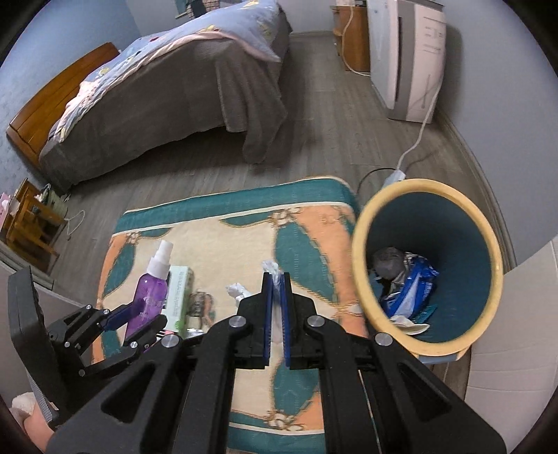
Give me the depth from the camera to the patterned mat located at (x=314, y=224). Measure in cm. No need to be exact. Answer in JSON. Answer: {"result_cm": 31}
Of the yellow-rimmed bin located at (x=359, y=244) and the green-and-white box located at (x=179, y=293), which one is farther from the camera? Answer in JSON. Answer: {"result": "green-and-white box"}
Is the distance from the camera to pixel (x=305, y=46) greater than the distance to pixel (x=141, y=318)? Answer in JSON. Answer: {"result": true}
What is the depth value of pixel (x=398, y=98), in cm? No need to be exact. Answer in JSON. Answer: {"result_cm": 66}
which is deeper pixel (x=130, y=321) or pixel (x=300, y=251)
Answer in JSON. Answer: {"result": "pixel (x=300, y=251)"}
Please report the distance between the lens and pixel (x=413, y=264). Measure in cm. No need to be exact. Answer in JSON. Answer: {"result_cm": 37}
